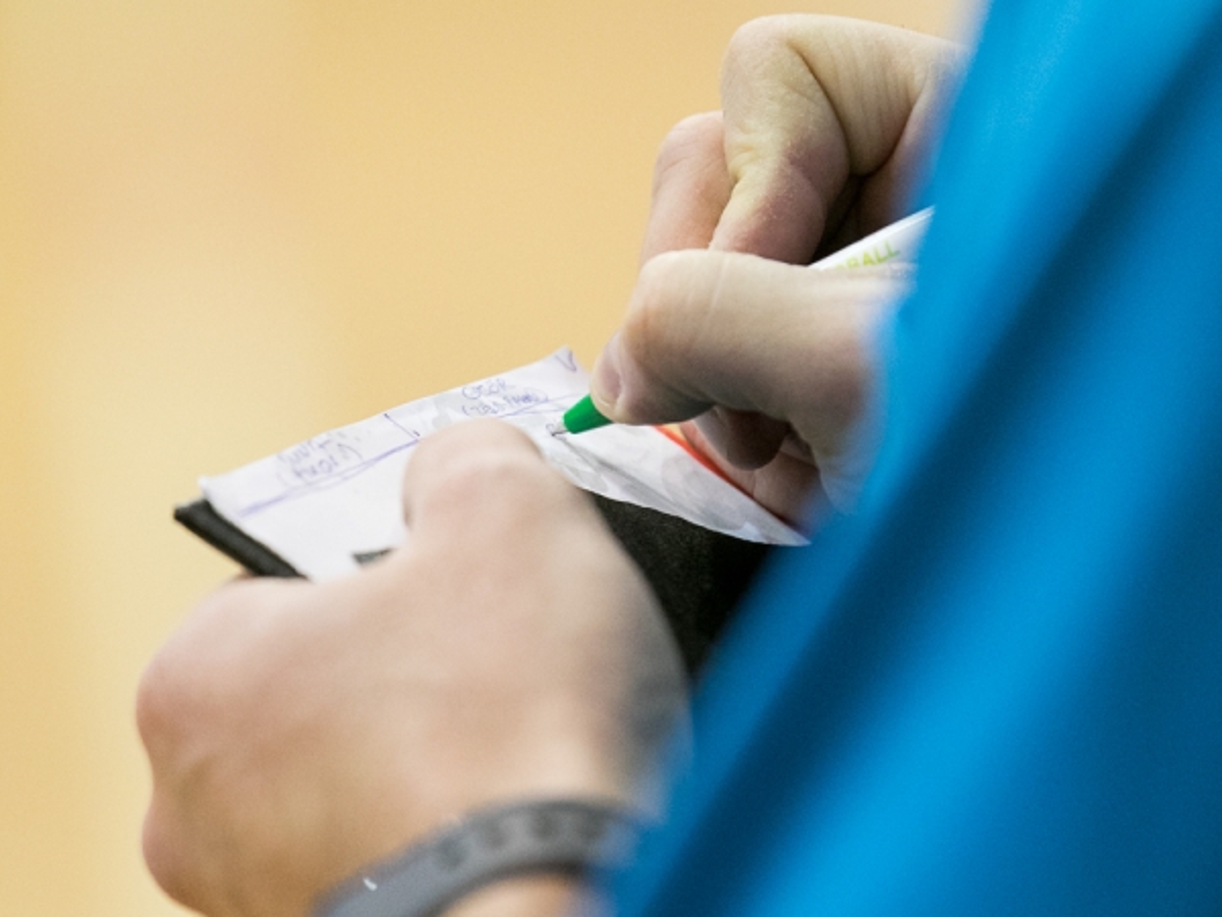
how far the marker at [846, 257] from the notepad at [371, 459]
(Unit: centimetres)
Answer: 8.9 centimetres
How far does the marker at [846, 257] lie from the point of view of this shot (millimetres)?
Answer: 338 millimetres
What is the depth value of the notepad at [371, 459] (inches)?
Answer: 13.8 inches
